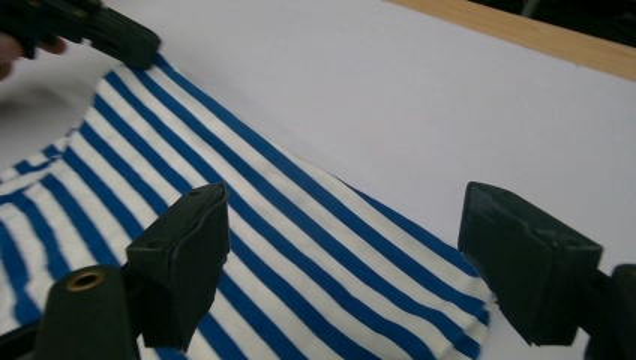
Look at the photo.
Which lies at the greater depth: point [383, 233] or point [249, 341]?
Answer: Point [383, 233] lies farther out.
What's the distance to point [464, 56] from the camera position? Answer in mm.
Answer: About 298 millimeters.
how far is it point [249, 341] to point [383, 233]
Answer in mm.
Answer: My estimate is 90 millimeters.
